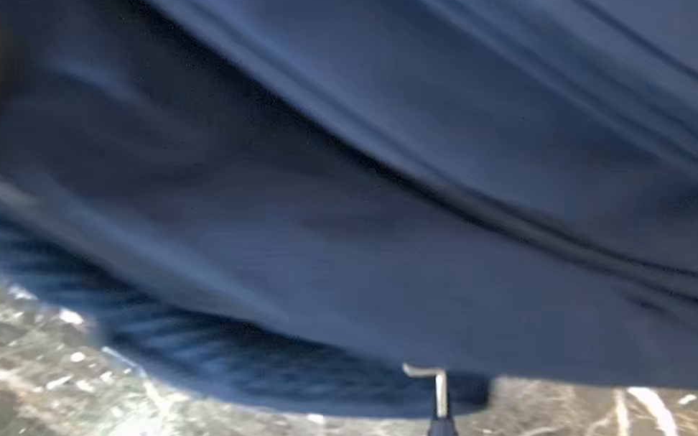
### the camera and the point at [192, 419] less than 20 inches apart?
yes

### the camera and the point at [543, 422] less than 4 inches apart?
no

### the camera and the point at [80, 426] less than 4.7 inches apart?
no

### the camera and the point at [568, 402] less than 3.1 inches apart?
no

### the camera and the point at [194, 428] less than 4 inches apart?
no

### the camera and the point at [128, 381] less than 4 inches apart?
no

